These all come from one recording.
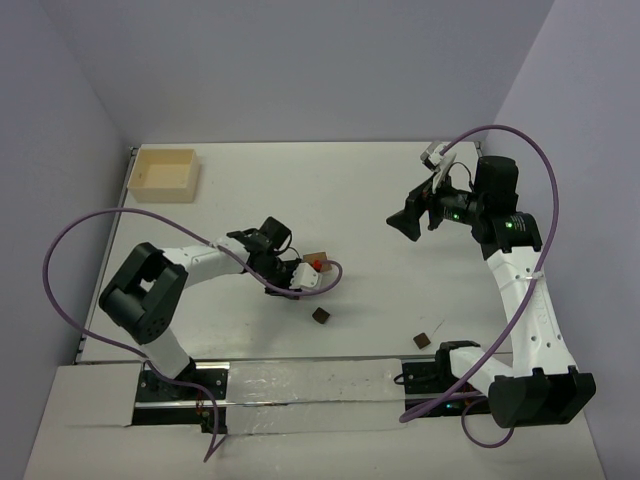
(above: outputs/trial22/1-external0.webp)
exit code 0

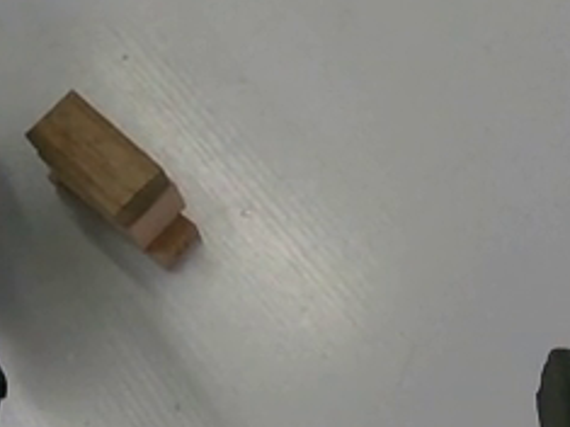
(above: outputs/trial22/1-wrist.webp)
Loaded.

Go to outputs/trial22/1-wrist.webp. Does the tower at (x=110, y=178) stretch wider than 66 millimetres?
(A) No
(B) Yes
A
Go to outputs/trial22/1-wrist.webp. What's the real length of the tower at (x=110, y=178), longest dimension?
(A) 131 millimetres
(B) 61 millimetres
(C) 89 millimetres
C
